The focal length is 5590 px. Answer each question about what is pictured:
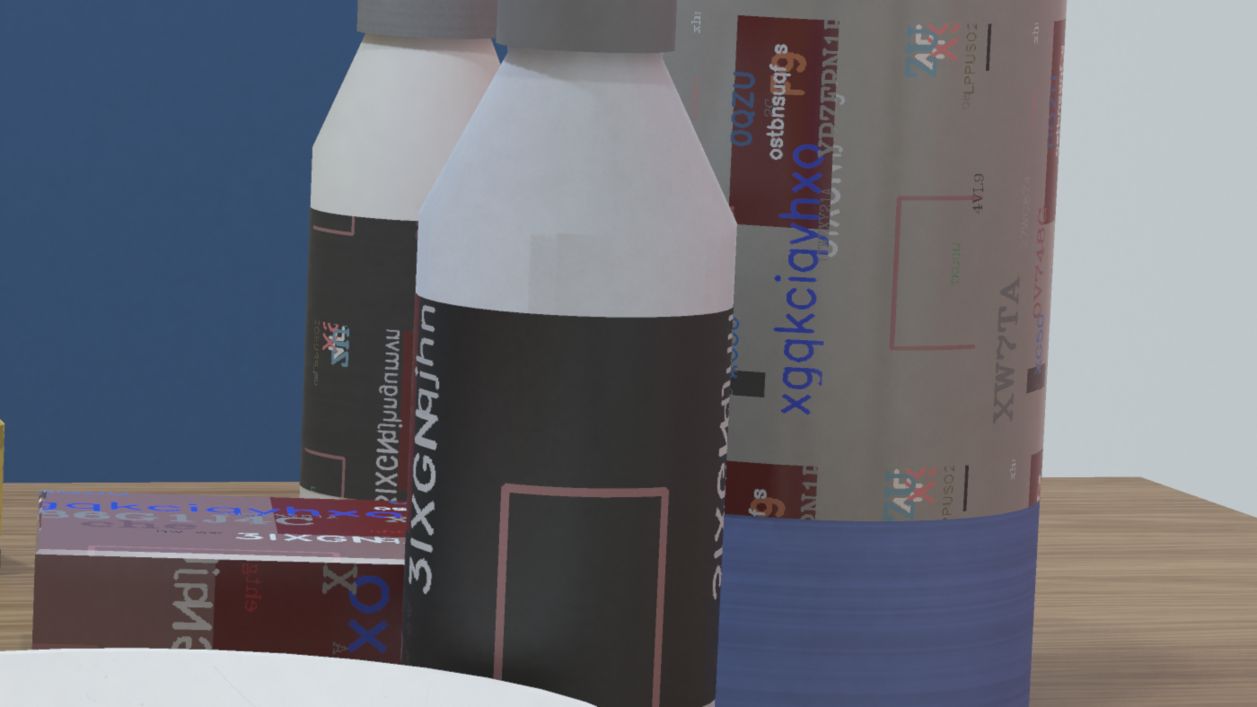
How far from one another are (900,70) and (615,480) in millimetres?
105

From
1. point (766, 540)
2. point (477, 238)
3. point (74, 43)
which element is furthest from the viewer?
point (74, 43)

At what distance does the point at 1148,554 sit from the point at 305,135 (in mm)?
455

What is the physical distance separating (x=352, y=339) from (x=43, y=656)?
0.24 metres

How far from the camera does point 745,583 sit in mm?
989

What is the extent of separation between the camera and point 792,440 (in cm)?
98.4

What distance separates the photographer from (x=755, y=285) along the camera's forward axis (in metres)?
0.98

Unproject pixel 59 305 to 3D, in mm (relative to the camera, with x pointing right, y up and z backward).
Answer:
(-163, 14, -1603)

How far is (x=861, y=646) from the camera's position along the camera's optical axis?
3.248 feet

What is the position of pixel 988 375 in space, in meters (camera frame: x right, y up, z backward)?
(0.064, -0.004, -0.996)

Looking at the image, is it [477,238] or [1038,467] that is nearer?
[477,238]

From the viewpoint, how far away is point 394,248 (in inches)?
45.27

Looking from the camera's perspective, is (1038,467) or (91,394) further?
(91,394)

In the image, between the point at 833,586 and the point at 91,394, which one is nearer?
the point at 833,586

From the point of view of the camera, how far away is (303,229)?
1.62 metres

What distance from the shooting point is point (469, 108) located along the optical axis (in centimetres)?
115.3

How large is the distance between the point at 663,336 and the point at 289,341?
0.72 meters

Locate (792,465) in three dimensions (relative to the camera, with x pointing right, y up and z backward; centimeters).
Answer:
(2.9, -2.0, -98.5)

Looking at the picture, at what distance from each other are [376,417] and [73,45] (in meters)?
0.46

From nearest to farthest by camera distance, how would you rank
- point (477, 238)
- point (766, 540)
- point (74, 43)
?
point (477, 238) → point (766, 540) → point (74, 43)

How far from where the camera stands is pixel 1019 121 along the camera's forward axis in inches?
39.15

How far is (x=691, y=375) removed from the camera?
36.41 inches

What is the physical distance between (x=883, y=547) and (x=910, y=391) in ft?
0.09
